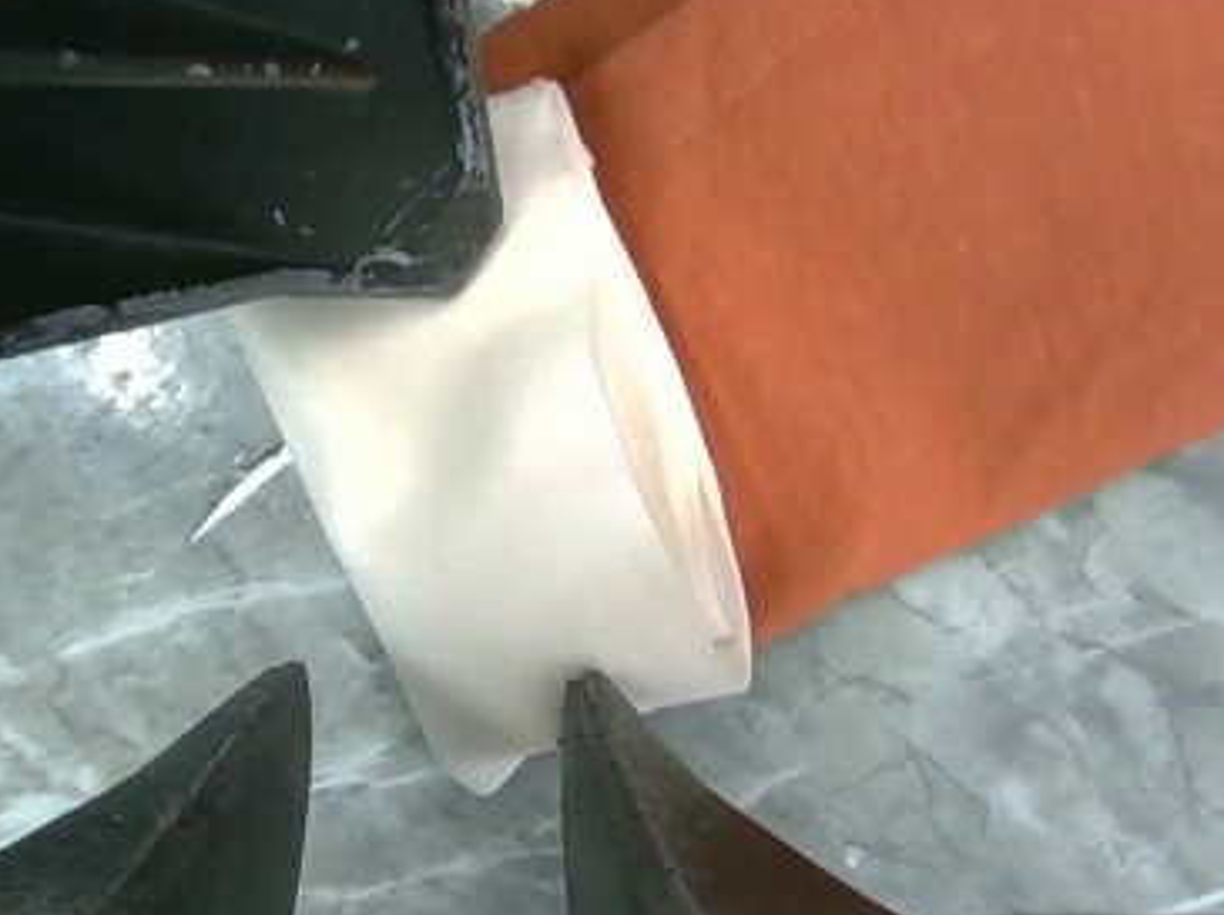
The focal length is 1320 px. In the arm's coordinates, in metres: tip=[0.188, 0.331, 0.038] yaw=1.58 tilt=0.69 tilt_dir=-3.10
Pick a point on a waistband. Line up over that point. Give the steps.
Waistband: at (484, 480)
Spot straight below the gripper: (432, 679)
Gap right in the picture ≈ 0.006 m
Gap up in the picture ≈ 0.024 m
Picture right, in the arm's axes = (cos(yaw), sin(yaw)) = (cos(1.58), sin(1.58)) = (-0.009, 1.000)
Picture up, in the arm's axes = (-sin(yaw), cos(yaw)) = (-1.000, -0.009)
Move = gap right × picture right + gap up × picture up = 0.006 × (-0.009, 1.000) + 0.024 × (-1.000, -0.009) = (-0.024, 0.006) m
Target = tip + move = (0.188, 0.331) + (-0.024, 0.006) = (0.164, 0.337) m
Length of the move = √((-0.024)² + 0.006²) = 0.025 m
Lined up already (within 0.02 m)? 0.025 ≥ 0.02, so no
